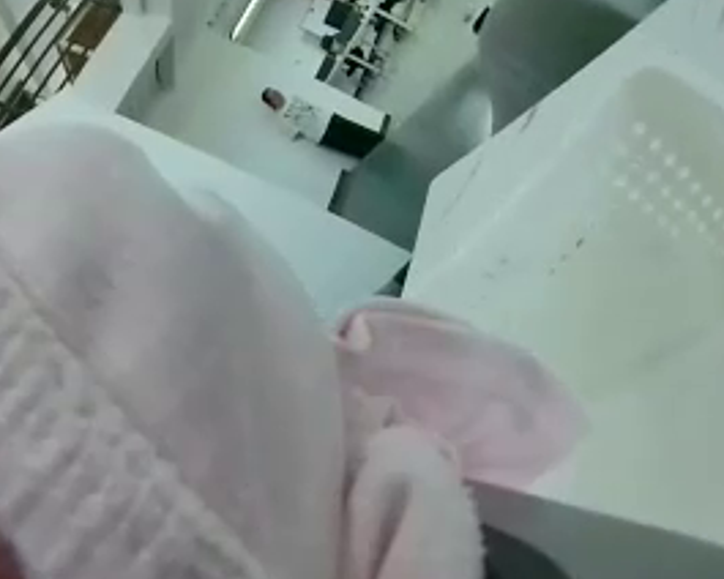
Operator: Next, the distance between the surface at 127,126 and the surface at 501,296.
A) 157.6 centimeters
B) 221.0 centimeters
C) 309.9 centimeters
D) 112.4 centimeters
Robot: A)
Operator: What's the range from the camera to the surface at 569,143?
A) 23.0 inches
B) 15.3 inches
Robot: A)
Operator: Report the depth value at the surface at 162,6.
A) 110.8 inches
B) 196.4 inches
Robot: A)
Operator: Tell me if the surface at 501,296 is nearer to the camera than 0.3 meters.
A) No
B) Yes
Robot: A)
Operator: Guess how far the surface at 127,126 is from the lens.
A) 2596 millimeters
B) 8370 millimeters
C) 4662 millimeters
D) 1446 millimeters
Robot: D)
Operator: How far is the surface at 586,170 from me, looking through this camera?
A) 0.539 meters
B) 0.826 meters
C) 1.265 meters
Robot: A)
